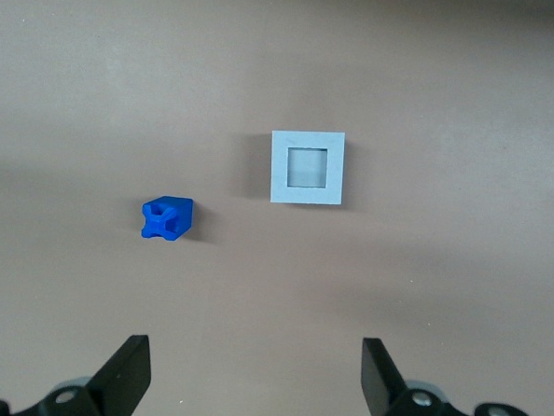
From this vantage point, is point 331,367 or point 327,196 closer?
point 327,196

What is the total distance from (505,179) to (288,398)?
48.8 cm

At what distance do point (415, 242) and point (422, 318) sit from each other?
0.412 feet

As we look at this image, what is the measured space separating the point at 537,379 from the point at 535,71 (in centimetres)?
48.6

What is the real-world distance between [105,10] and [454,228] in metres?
0.60

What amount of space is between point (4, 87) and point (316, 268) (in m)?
0.53

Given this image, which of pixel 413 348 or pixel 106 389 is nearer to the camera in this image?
pixel 106 389

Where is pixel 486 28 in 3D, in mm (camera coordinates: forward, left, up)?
(498, -295, 253)

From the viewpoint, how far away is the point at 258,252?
1.820ft

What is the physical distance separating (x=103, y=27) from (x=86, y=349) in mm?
496

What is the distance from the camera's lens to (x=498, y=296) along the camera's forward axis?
555mm

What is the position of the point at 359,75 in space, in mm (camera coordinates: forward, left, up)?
(511, -118, 190)

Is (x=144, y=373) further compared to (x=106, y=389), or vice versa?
(x=144, y=373)

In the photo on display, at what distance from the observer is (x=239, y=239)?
21.74 inches

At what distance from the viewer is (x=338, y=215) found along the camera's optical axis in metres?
0.54

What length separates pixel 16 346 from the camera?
1.928 ft

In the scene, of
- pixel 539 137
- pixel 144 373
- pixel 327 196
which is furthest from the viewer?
pixel 539 137

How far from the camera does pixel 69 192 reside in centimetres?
54.7

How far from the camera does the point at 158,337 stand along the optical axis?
1.903 feet

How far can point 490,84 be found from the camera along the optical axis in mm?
509

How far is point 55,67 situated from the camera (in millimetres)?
521

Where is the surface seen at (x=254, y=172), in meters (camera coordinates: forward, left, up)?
(0.536, 0.034, 0.053)

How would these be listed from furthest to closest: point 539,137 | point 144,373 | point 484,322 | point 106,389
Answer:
point 484,322, point 539,137, point 144,373, point 106,389
